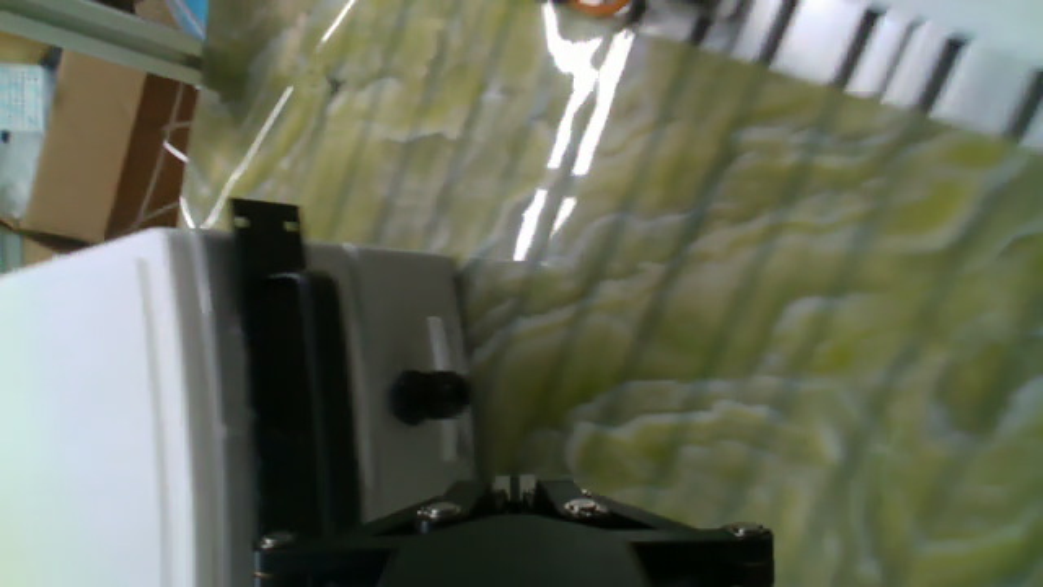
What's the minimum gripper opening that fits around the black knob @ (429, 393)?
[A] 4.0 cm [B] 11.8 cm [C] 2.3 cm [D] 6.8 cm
[C] 2.3 cm
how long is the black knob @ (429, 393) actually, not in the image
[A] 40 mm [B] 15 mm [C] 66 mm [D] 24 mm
[A] 40 mm
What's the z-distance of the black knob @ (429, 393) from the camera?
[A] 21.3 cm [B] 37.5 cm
[B] 37.5 cm
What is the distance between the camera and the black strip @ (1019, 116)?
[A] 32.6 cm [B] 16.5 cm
[A] 32.6 cm
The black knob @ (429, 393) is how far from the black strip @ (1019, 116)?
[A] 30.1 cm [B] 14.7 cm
[A] 30.1 cm
